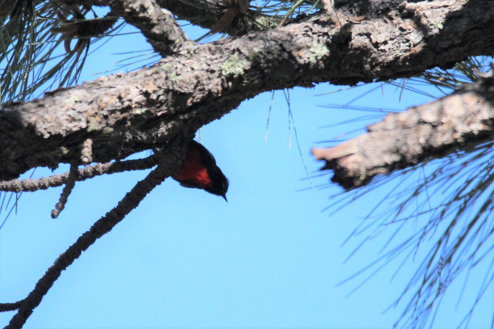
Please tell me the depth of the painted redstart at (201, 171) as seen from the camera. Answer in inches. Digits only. 28.4
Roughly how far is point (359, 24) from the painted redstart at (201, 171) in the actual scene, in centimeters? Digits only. 27.8
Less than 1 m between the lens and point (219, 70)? Yes.
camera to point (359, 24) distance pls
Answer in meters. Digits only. 0.499
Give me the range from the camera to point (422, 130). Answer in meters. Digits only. 0.414
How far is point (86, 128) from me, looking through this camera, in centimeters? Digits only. 44.9
